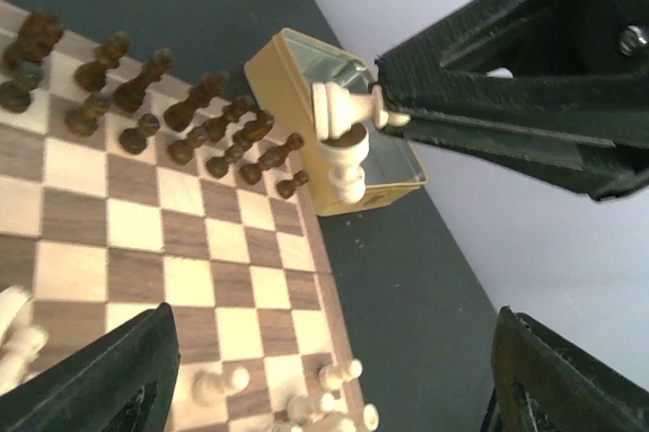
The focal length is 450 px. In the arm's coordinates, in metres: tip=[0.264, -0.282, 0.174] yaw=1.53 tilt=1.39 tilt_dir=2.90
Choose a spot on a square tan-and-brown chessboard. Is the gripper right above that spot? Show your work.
Square tan-and-brown chessboard: pixel (107, 231)
Going straight down, the gripper lands: below the picture
Gap right in the picture ≈ -0.024 m
Gap up in the picture ≈ 0.100 m
Picture right, in the arm's axes = (cos(yaw), sin(yaw)) = (cos(1.53), sin(1.53)) = (0.041, 0.999)
Picture up, in the arm's axes = (-sin(yaw), cos(yaw)) = (-0.999, 0.041)
Move = gap right × picture right + gap up × picture up = -0.024 × (0.041, 0.999) + 0.100 × (-0.999, 0.041) = (-0.101, -0.020) m
Goal = tip + move = (0.264, -0.282) + (-0.101, -0.020) = (0.163, -0.302) m
Length of the move = √((-0.101)² + (-0.020)²) = 0.103 m
Lined up (within 0.02 m)? 0.103 ≥ 0.02, so no
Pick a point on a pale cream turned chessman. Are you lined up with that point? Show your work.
Pale cream turned chessman: pixel (333, 375)
Going straight down, the gripper lands: below the picture
Gap right in the picture ≈ 0.135 m
Gap up in the picture ≈ 0.081 m
Picture right, in the arm's axes = (cos(yaw), sin(yaw)) = (cos(1.53), sin(1.53)) = (0.041, 0.999)
Picture up, in the arm's axes = (-sin(yaw), cos(yaw)) = (-0.999, 0.041)
Move = gap right × picture right + gap up × picture up = 0.135 × (0.041, 0.999) + 0.081 × (-0.999, 0.041) = (-0.075, 0.138) m
Goal = tip + move = (0.264, -0.282) + (-0.075, 0.138) = (0.189, -0.144) m
Length of the move = √((-0.075)² + 0.138²) = 0.157 m
Lined up (within 0.02 m)? 0.157 ≥ 0.02, so no
